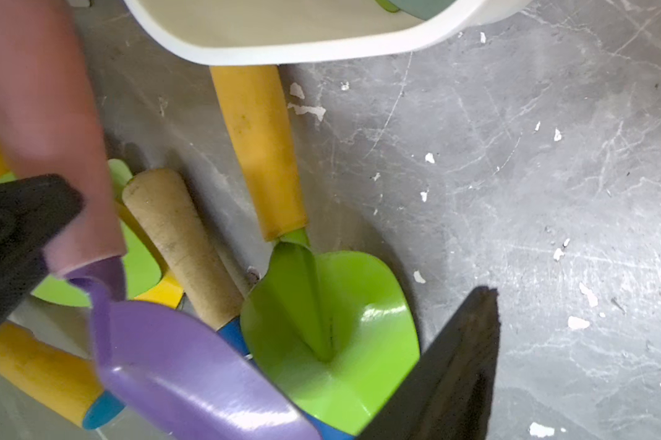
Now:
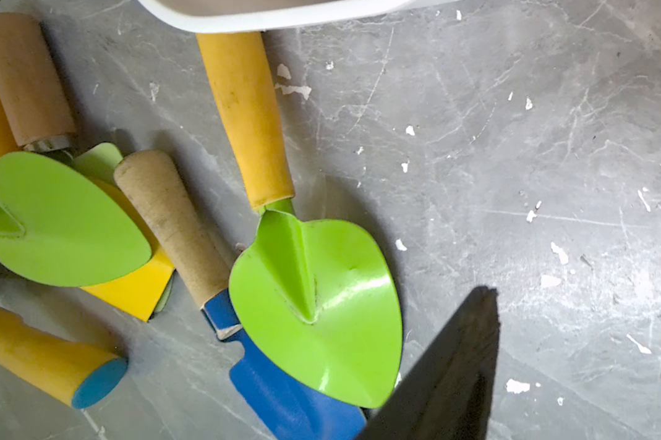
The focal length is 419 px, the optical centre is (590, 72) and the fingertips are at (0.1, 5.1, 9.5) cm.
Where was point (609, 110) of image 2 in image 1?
[646, 145]
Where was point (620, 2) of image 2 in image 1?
[660, 29]
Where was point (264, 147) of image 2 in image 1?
[278, 175]
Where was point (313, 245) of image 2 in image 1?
[327, 278]
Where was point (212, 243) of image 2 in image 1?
[224, 268]
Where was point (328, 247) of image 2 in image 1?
[343, 280]
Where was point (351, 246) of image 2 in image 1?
[367, 279]
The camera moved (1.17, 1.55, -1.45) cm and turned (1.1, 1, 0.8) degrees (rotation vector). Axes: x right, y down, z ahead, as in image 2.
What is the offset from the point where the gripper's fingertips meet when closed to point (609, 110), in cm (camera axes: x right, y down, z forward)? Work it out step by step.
In image 1: (646, 145)
Lens distortion: small
Without the rotation = (646, 145) rotated by (-1.1, -1, -0.8) degrees = (640, 152)
Parallax in y = 152 − 110 = 42 px
Pixels from centre = 152 − 72 = 80 px
Depth = (focal length × move down − pixels from centre × move ahead) / parallax = (419 × 1.55 − 80 × (-1.45)) / 42 = (649.45 − (-116)) / 42 = 765.45 / 42 = 18.2 cm
Right of the camera ≈ 0.9 cm
Down from the camera ≈ 1.5 cm
Offset = (right, down, depth) − fingertips = (0.9, 1.5, 18.2) − (0.1, 5.1, 9.5) = (0.8, -3.6, 8.7) cm
Would the fingertips close on that exact spot? no
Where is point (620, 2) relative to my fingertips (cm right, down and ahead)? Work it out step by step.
In image 1: (660, 29)
Lens distortion: small
Without the rotation = (660, 29) rotated by (-1.1, -1, -0.8) degrees = (652, 36)
Parallax in y = 36 − 2 = 34 px
Pixels from centre = 36 − 72 = -36 px
Depth = (focal length × move down − pixels from centre × move ahead) / parallax = (419 × 1.55 − (-36) × (-1.45)) / 34 = (649.45 − 52.2) / 34 = 597.25 / 34 = 17.6 cm
Right of the camera = (x − centre x) × depth / focal length = (620 − 590) × 17.6 / 419 = 1.3 cm
Down from the camera = (y − centre y) × depth / focal length = (2 − 72) × 17.6 / 419 = -2.9 cm
Offset = (right, down, depth) − fingertips = (1.3, -2.9, 17.6) − (0.1, 5.1, 9.5) = (1.2, -8.0, 8.1) cm
Would the fingertips close on that exact spot? no
